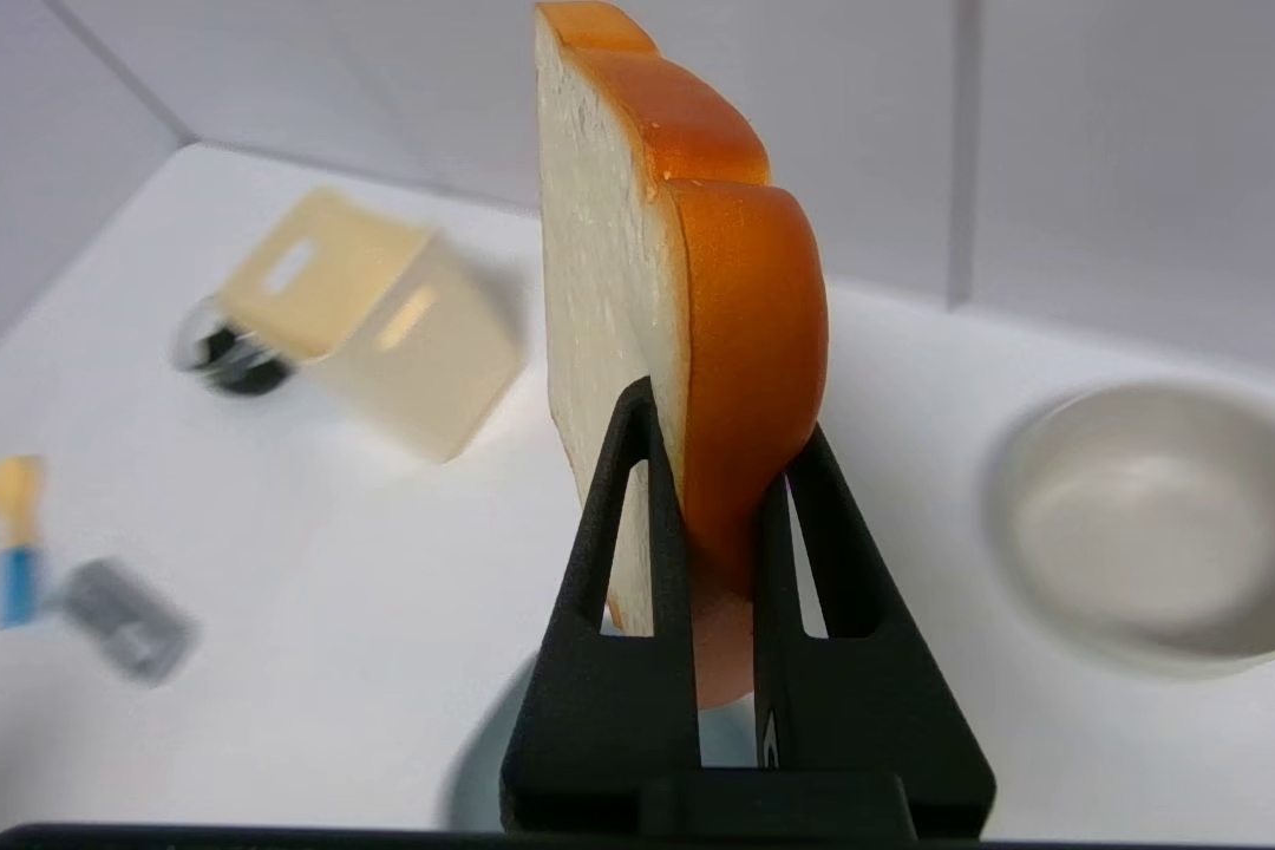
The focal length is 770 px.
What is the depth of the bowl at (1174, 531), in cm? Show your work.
Actual span ≈ 11.4 cm
Edges: (1124, 656), (1228, 397)
Span in pixels = √((1228 − 1124)² + (656 − 397)²) = 279 px
Distance from the camera = focal length × actual span / span in pixels = 770 × 11.4 / 279 = 31.5 cm
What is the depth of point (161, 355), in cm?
63.4
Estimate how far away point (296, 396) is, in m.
0.56
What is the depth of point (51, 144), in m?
0.72
